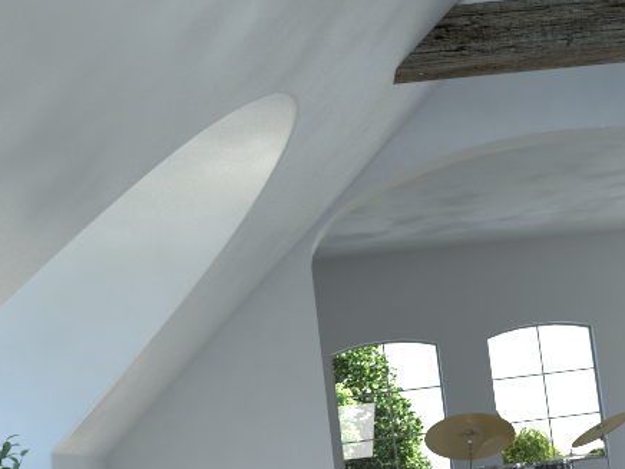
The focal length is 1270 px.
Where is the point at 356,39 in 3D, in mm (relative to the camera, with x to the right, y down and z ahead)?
(137, -596, 3953)

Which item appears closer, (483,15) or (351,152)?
(483,15)

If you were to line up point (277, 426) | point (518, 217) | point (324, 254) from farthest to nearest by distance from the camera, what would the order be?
point (324, 254)
point (518, 217)
point (277, 426)

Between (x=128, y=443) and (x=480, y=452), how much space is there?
3.50m

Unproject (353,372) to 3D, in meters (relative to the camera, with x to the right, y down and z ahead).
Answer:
(0.36, 1.21, 11.16)

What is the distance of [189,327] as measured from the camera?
17.1 feet

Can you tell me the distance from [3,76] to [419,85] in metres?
3.67

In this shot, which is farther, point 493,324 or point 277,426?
point 493,324

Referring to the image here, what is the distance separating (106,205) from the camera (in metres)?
3.05

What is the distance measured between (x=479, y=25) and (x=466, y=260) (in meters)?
6.45

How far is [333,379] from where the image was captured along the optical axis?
438 inches

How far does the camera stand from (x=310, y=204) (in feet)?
18.0

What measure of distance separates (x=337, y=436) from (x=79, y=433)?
6265 millimetres

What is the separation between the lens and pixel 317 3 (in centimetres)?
330

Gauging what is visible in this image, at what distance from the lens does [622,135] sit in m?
6.27

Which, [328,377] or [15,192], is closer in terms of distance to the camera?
[15,192]

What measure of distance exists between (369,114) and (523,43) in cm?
67

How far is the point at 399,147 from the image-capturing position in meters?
6.10

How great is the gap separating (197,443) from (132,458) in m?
0.30

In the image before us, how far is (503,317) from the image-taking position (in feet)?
36.5

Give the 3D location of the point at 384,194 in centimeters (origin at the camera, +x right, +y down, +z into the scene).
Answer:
(50, -27, 874)

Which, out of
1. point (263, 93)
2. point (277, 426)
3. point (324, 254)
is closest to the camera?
point (263, 93)

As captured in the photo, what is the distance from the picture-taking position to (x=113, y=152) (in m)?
2.81
